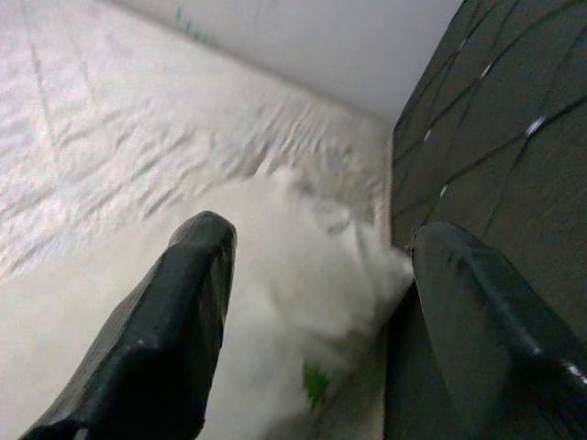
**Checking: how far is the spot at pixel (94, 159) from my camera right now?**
676 mm

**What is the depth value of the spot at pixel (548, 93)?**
436 mm

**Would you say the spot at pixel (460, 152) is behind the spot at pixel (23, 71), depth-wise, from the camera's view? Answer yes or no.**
no

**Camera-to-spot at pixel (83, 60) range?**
923 mm

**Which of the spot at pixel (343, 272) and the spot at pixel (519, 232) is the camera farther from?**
the spot at pixel (343, 272)

